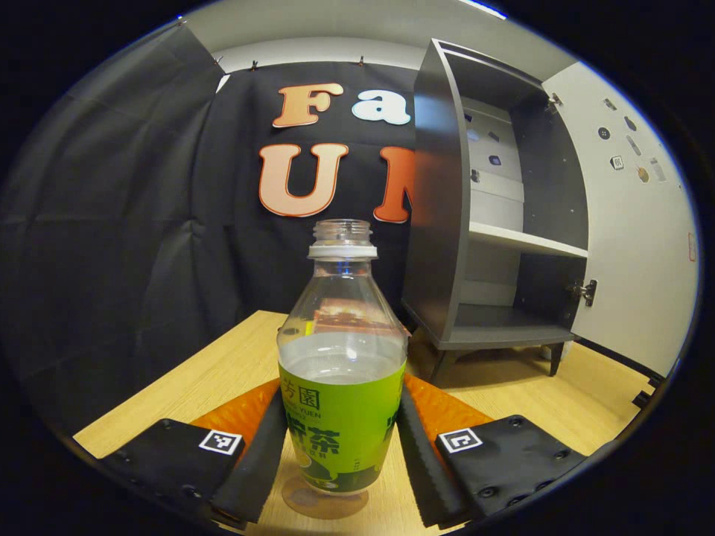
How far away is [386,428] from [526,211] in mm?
777

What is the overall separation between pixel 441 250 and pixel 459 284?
0.280 feet

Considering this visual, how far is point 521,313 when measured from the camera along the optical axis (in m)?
0.52

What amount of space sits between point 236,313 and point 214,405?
62.9 cm

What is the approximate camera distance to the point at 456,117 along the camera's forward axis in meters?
0.31

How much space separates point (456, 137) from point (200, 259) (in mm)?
860

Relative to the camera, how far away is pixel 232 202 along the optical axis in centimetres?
77.5

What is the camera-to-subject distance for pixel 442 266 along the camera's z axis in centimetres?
38.8

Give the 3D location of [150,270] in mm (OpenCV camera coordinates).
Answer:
(-640, 8, 534)

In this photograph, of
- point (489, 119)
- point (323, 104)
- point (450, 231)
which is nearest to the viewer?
point (450, 231)

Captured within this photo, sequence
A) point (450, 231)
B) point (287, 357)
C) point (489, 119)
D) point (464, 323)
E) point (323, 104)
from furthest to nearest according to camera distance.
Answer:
point (323, 104) → point (489, 119) → point (464, 323) → point (450, 231) → point (287, 357)

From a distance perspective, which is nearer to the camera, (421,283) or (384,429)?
(384,429)

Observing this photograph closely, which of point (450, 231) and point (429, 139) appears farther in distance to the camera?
point (429, 139)

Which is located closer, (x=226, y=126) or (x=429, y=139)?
(x=429, y=139)

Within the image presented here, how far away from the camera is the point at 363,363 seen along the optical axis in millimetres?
90

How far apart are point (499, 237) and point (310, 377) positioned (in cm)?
38.2

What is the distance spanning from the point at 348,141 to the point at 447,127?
0.48 metres

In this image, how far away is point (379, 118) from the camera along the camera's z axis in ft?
2.41

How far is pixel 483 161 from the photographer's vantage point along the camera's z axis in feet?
1.99

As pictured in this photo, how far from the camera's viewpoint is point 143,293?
1.653ft

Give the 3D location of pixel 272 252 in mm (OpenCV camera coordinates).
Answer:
(-298, -61, 794)

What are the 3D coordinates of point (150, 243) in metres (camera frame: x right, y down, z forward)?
(-0.639, -0.091, 0.530)

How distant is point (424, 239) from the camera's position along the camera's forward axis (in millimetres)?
505
